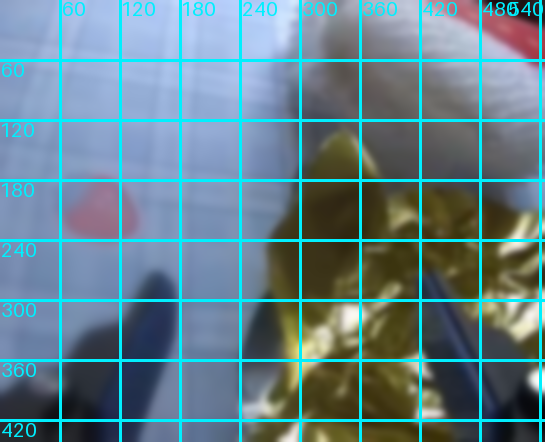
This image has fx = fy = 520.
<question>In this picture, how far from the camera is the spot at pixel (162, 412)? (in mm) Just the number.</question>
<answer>143</answer>
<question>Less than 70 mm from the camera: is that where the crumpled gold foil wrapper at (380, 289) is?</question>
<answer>No.</answer>
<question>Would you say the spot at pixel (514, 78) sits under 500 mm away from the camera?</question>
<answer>Yes.</answer>
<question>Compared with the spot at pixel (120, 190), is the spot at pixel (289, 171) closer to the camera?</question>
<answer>No.</answer>
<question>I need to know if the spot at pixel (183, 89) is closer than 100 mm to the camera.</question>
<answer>No.</answer>
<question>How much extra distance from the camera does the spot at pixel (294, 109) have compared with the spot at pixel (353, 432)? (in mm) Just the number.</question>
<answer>85</answer>
